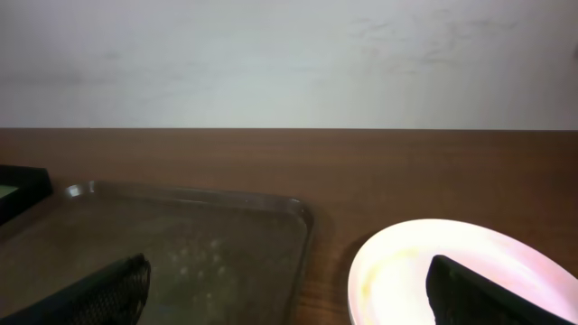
The white plate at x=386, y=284, left or right of the fingertips, and how much?
9.4 cm to the right
Based on the wrist camera, what up or down move of the end effector aligns it with the white plate?
15.0 cm down
